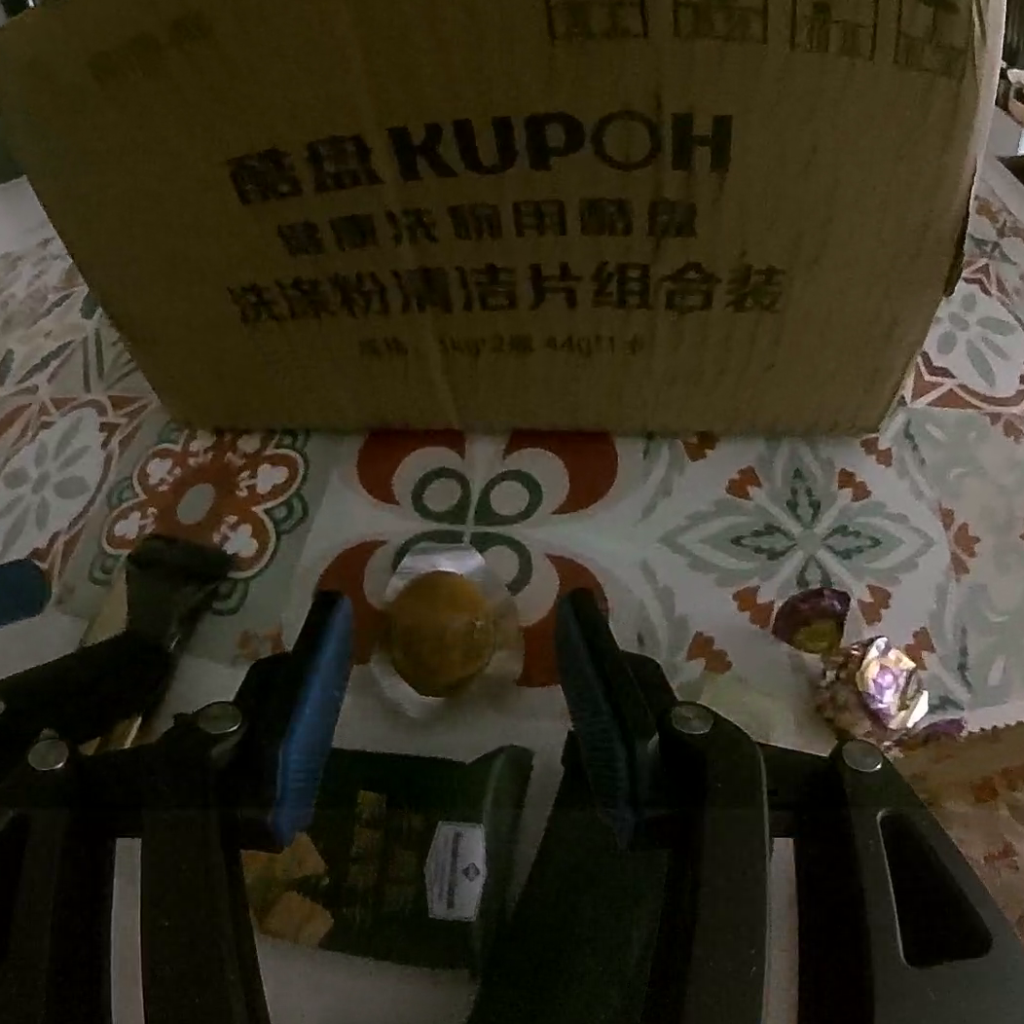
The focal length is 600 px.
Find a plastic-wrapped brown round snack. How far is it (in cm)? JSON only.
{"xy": [442, 622], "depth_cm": 12.6}
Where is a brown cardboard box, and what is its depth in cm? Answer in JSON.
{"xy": [577, 121], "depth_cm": 9.6}
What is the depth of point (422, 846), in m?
0.098
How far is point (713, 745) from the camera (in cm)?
6.9
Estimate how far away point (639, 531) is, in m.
0.148
